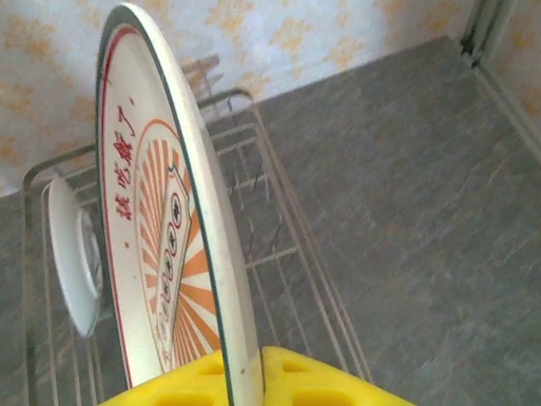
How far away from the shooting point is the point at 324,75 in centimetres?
62.8

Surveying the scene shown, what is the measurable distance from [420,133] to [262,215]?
9.44 inches

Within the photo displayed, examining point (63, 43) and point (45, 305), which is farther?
point (45, 305)

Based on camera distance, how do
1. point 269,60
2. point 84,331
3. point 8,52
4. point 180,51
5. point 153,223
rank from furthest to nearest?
point 269,60 → point 180,51 → point 8,52 → point 84,331 → point 153,223

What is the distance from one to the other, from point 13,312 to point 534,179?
27.42 inches

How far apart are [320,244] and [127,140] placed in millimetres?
378

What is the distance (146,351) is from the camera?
18.9cm

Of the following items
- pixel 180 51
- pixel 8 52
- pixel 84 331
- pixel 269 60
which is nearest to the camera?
pixel 84 331

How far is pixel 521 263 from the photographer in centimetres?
47.2

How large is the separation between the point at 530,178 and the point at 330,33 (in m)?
0.31

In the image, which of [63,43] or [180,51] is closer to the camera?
[63,43]

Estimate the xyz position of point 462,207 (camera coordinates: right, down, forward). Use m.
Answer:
(0.234, 0.005, 0.510)

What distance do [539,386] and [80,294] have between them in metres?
0.47

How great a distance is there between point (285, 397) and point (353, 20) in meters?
0.57

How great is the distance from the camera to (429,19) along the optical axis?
0.60m

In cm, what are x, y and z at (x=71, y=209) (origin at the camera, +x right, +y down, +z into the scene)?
(-20.8, 0.7, 41.9)

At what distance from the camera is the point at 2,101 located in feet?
1.62

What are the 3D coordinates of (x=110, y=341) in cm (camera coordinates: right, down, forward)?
(-20.2, 17.4, 50.4)

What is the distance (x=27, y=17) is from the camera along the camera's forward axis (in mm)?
420

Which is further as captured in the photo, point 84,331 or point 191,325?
point 84,331

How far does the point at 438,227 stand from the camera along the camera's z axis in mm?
504

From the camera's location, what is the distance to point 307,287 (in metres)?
0.50

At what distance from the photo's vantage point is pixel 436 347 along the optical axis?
0.45 meters
